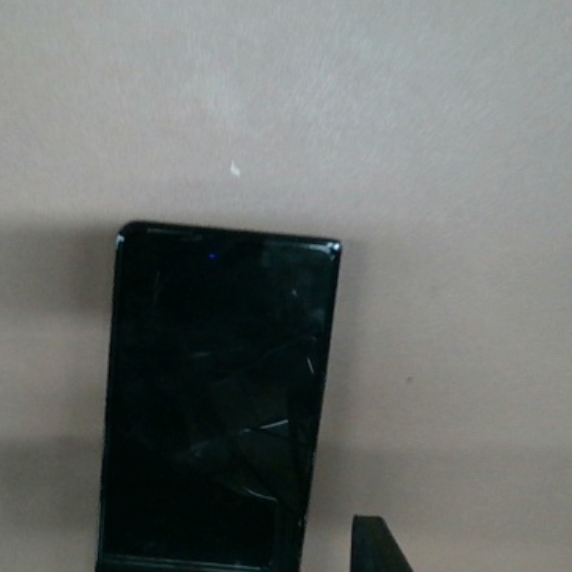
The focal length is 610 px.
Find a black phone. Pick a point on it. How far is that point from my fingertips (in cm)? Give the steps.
Where the fingertips would meet: at (173, 527), depth ≈ 16.4 cm
Black phone: at (222, 312), depth ≈ 19.3 cm
Ahead = object depth − fingertip depth = 19.3 − 16.4 = 2.9 cm
Right of the fingertips ≈ 1.4 cm
Down from the fingertips ≈ -5.7 cm
Total distance = √(ahead² + right² + down²) = √(2.9² + 1.4² + (-5.7)²) = 6.5 cm
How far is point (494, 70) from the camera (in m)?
0.189
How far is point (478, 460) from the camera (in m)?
0.215
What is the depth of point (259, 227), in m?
0.200
